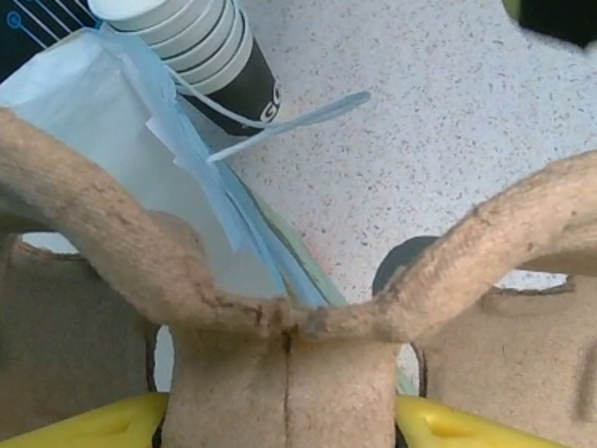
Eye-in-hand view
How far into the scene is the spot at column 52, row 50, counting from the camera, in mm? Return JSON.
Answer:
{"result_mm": 304}
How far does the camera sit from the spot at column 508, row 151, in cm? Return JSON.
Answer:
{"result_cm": 48}
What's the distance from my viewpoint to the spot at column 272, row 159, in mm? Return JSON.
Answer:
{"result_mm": 552}
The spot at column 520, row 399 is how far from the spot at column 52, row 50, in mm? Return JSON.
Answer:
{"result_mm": 281}
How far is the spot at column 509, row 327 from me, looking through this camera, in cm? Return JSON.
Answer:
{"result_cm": 10}
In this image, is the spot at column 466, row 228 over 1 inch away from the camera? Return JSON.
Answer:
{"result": true}
